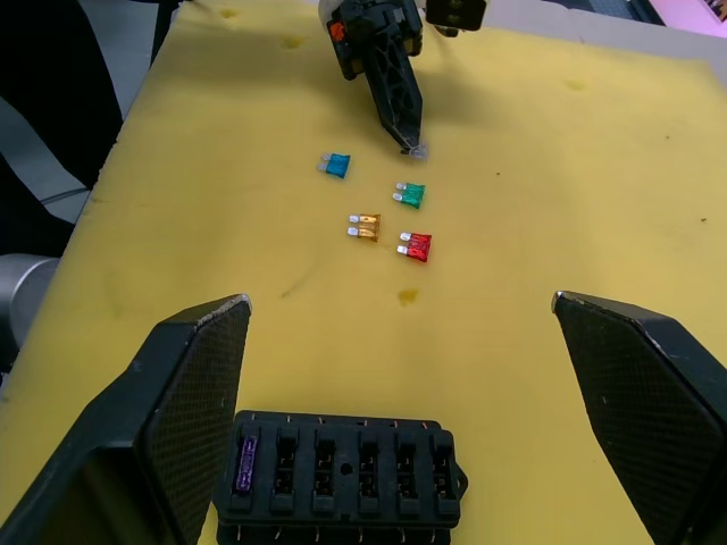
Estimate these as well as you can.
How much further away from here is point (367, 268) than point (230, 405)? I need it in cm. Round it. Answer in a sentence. The camera's distance to point (367, 268) is greater than its distance to point (230, 405) by 17 cm.
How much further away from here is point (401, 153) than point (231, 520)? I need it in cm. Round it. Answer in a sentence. The camera's distance to point (401, 153) is greater than its distance to point (231, 520) by 16 cm.
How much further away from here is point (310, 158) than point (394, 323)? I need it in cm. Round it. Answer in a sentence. The camera's distance to point (310, 158) is greater than its distance to point (394, 323) by 6 cm.
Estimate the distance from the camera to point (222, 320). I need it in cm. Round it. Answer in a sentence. Point (222, 320) is at a depth of 8 cm.
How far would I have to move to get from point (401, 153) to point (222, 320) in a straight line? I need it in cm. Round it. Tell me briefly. Straight-line distance, point (401, 153) to point (222, 320): 26 cm.
